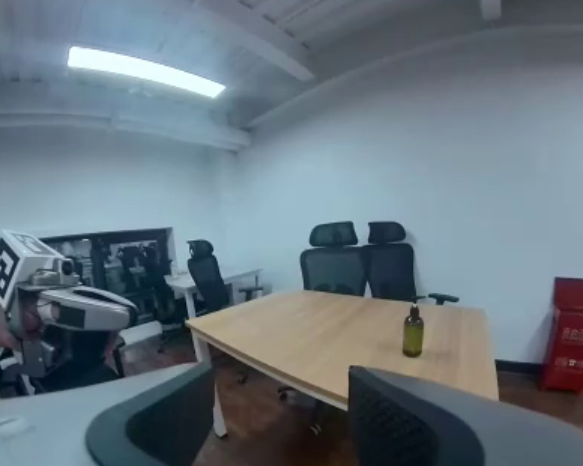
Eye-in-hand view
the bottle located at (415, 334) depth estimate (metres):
0.50
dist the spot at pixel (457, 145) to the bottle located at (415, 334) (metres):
1.24
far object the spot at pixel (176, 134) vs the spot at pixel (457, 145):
spot at pixel (176, 134)
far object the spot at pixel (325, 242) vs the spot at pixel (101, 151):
spot at pixel (101, 151)
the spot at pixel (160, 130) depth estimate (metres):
1.78
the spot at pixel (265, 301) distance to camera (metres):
1.12
